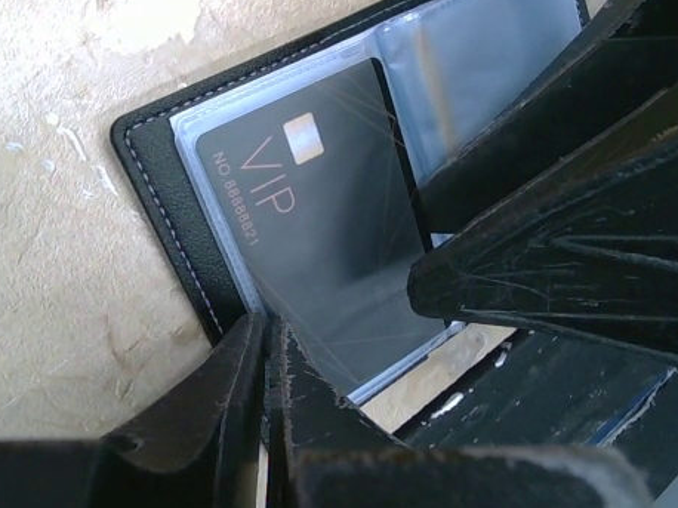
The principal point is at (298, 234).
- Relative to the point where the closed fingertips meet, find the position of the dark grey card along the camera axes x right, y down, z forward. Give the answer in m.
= (0.010, -0.039, 0.002)
